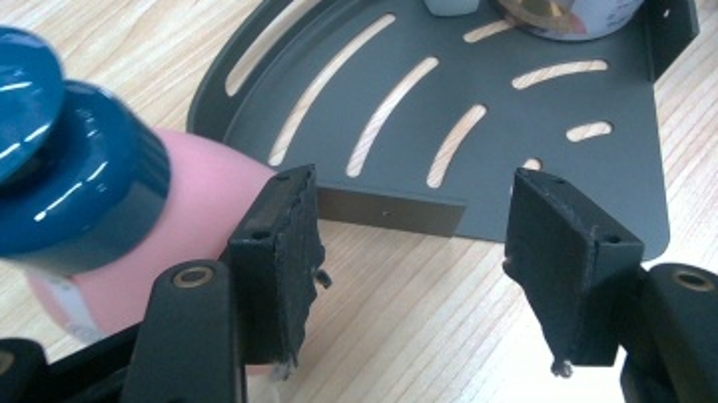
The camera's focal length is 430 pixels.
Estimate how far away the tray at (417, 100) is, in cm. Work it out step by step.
Actual size ≈ 22.4 cm
Edges: (216, 58), (653, 103)
Size in pixels = √((653 - 216)² + (103 - 58)²) = 439 px
Distance = focal length × actual size / size in pixels = 430 × 22.4 / 439 = 21.9 cm
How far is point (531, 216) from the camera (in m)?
0.096
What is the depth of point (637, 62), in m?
0.240
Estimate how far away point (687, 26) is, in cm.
20.7
